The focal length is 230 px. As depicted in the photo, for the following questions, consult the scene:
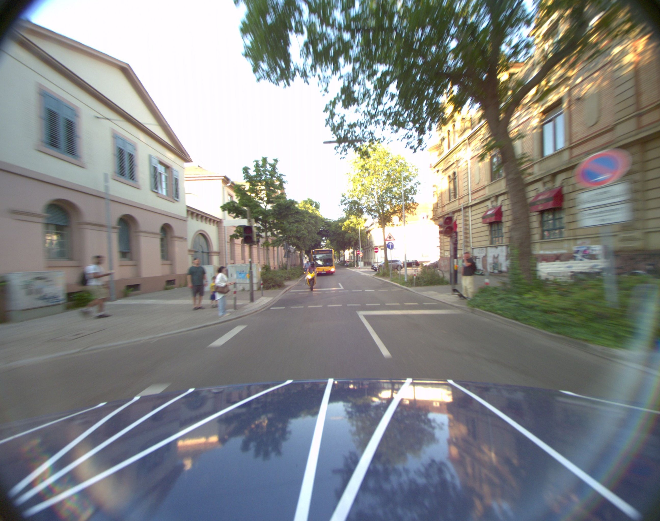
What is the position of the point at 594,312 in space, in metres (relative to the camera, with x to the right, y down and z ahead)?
(4.90, 0.92, 4.30)

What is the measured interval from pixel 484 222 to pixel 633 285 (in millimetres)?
10896

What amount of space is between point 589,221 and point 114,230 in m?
15.4

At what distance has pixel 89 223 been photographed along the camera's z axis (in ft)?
30.1

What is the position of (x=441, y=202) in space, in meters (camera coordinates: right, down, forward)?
(9.94, -5.47, 20.86)

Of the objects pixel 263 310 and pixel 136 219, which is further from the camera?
pixel 136 219

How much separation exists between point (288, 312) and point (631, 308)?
26.0 ft

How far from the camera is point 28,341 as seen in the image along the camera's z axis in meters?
5.40

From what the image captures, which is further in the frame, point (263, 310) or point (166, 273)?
point (166, 273)

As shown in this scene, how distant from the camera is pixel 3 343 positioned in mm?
5379

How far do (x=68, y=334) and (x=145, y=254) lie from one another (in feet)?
23.2

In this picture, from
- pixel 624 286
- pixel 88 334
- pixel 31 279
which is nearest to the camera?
pixel 624 286

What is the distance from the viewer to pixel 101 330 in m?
6.17

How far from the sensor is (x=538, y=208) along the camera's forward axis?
1099cm

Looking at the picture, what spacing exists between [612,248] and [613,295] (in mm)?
5480

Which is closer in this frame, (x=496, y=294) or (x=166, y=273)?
(x=496, y=294)

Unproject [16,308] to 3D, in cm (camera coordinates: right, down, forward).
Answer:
(-900, 130, 663)

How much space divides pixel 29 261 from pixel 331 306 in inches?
384

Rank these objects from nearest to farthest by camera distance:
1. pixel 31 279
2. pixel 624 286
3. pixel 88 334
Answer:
pixel 624 286
pixel 88 334
pixel 31 279

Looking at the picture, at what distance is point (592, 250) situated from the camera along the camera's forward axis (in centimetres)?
891

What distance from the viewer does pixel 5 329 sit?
21.4 feet

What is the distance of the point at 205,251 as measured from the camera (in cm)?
1919

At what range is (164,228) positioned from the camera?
13856 millimetres
